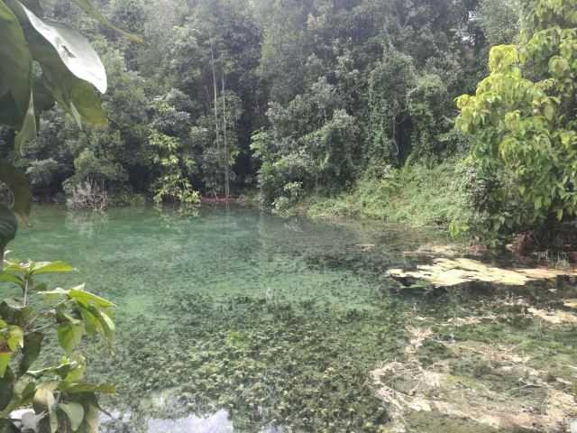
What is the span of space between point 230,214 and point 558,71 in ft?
27.1

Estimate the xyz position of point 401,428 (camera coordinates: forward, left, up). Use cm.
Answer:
(222, -56, -106)

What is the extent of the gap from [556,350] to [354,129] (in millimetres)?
8888

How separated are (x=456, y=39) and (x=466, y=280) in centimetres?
976

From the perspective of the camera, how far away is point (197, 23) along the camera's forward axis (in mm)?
14438

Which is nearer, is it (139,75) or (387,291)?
(387,291)

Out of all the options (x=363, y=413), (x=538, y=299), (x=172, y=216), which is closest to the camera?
(x=363, y=413)

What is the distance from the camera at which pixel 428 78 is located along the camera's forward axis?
421 inches

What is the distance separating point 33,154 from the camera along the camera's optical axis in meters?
13.9

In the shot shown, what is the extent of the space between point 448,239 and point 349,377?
16.4ft

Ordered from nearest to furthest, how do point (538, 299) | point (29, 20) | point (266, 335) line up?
point (29, 20), point (266, 335), point (538, 299)

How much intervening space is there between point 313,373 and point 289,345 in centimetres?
45

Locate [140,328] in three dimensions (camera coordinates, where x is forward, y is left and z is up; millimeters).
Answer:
(3590, 1198, -906)

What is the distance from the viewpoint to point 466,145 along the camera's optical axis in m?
10.1

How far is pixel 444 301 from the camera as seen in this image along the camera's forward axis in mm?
4191

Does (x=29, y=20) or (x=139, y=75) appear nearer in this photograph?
(x=29, y=20)

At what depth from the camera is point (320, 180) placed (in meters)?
12.1

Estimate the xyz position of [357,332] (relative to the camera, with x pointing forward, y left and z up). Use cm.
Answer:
(350, -54, -91)

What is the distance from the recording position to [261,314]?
394cm

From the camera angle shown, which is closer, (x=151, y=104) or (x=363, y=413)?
(x=363, y=413)

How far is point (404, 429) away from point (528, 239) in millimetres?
4562

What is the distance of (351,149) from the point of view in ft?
38.8

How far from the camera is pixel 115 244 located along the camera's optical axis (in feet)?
24.4
